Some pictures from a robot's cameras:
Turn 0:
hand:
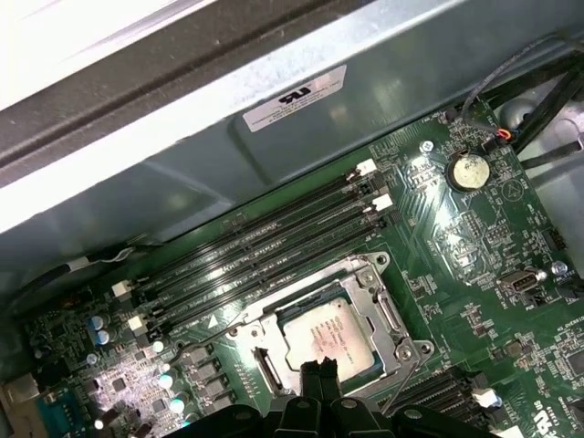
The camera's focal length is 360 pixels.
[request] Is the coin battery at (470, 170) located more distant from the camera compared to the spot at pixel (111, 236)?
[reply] Yes
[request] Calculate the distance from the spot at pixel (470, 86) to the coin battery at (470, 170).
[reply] 4.6 centimetres
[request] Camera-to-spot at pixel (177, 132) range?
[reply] 6.2 centimetres
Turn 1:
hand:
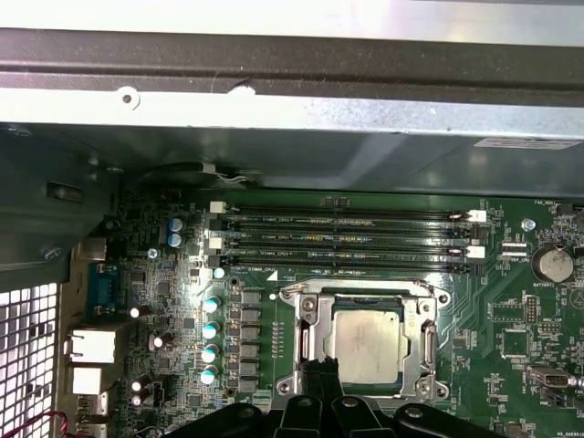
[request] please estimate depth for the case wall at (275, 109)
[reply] 7.2 centimetres
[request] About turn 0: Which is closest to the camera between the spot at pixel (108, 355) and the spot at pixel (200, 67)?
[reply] The spot at pixel (200, 67)
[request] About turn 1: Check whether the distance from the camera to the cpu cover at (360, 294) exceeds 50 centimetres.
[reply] No
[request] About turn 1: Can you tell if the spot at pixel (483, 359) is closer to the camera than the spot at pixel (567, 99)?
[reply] No
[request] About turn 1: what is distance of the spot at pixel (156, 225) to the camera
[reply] 22.0 centimetres
